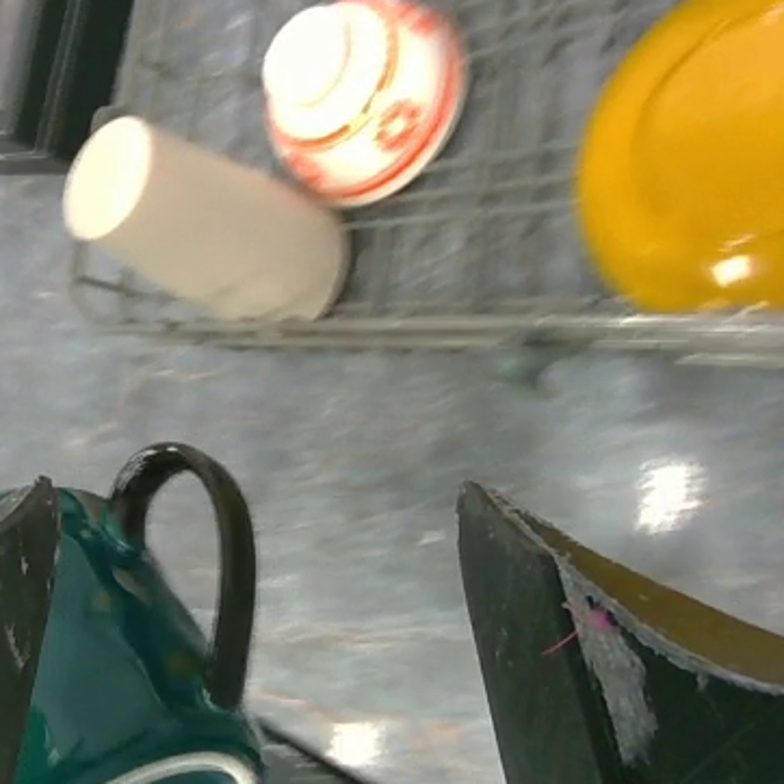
### To make the beige cup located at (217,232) as far from the camera as the mug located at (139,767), which way would the beige cup need to move, toward the camera or away from the camera?
toward the camera

### Is it false that the beige cup is closer to the camera than the mug?
yes

### If the picture loses rows of pixels from its top, does the mug outlast the beige cup?
yes

### Swinging the camera right or left would put the mug farther from the centre of view. Which is it?
right

